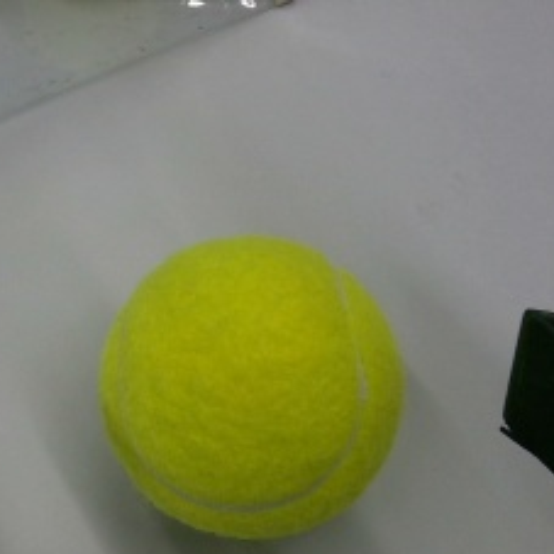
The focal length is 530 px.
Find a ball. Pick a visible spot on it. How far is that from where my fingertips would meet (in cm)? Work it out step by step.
Where the fingertips would meet: at (246, 323), depth ≈ 11.2 cm
Ball: at (250, 381), depth ≈ 9.0 cm
Ahead = object depth - fingertip depth = 9.0 - 11.2 = -2.2 cm
Right of the fingertips ≈ -0.1 cm
Down from the fingertips ≈ 0.9 cm
Straight-line distance = √(ahead² + right² + down²) = √((-2.2)² + (-0.1)² + 0.9²) = 2.4 cm
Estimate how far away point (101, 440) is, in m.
0.147
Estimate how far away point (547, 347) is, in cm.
8.1
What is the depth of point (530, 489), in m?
0.142
